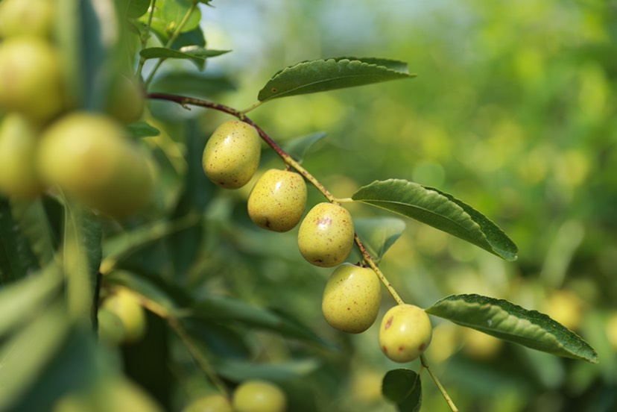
Next: depth of the green leaf at (514, 325) minus depth of the ripening jujube fruit at (96, 163). Tell me briefly. My estimate is 9.4 centimetres.
Tell me how far into the scene the cluster of jujubes at (314, 241) sits, measured from the camera. Tell me briefly. Around 38.5 centimetres.
Please report the distance between the lens and the spot at (104, 17). Tell me briefly. 30.2 centimetres or so.
Need depth of the spot at (172, 12) from the camera. Tell me briefly. About 46.6 centimetres.
